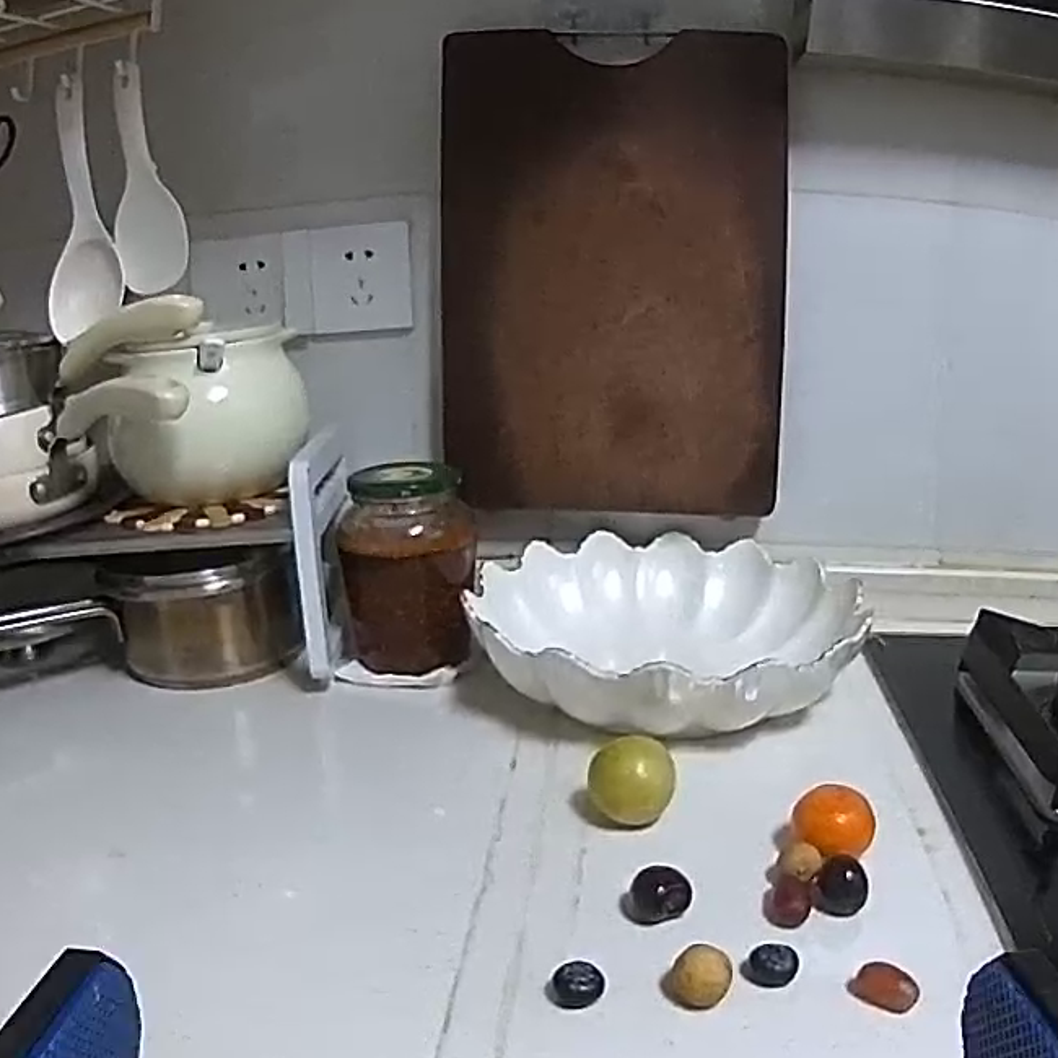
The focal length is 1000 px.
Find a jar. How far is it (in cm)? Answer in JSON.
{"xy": [404, 572], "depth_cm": 69.5}
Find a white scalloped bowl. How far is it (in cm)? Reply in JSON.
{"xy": [673, 633], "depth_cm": 78.0}
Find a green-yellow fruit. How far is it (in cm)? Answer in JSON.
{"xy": [632, 780], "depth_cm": 52.7}
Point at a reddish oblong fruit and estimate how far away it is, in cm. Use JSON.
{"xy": [884, 987], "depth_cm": 39.9}
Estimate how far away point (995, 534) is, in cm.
80.8
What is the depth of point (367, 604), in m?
0.72
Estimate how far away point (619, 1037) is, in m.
0.39
